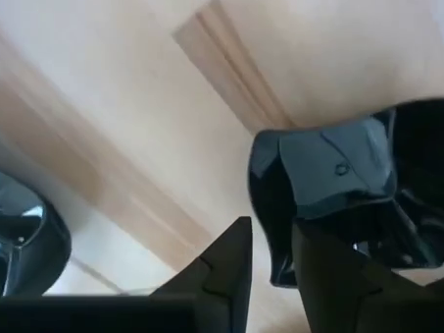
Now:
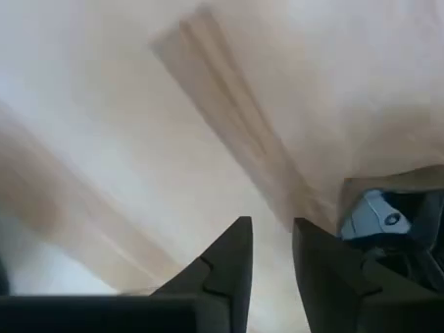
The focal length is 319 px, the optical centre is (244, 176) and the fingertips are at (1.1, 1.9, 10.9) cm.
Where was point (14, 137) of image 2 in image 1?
[67, 116]
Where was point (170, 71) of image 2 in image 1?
[188, 55]
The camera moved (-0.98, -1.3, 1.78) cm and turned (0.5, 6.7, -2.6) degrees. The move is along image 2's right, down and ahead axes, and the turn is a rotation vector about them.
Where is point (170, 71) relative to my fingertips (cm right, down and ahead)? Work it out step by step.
In image 1: (188, 55)
Lens distortion: small
Without the rotation = (188, 55) rotated by (-0.5, -6.7, 2.6) degrees = (155, 52)
Parallax in y = 52 − 71 = -19 px
Pixels from centre = 52 − 176 = -124 px
Depth = (focal length × move down − pixels from centre × move ahead) / parallax = (319 × (-1.3) − (-124) × 1.78) / (-19) = (-414.7 − (-220.72)) / (-19) = -193.98 / (-19) = 10.2 cm
Right of the camera = (x − centre x) × depth / focal length = (170 − 244) × 10.2 / 319 = -2.4 cm
Down from the camera = (y − centre y) × depth / focal length = (71 − 176) × 10.2 / 319 = -3.4 cm
From the fingertips = (right, down, depth) − fingertips = (-2.4, -3.4, 10.2) − (1.1, 1.9, 10.9) = (-3.5, -5.3, -0.7) cm
Between the fingers? no
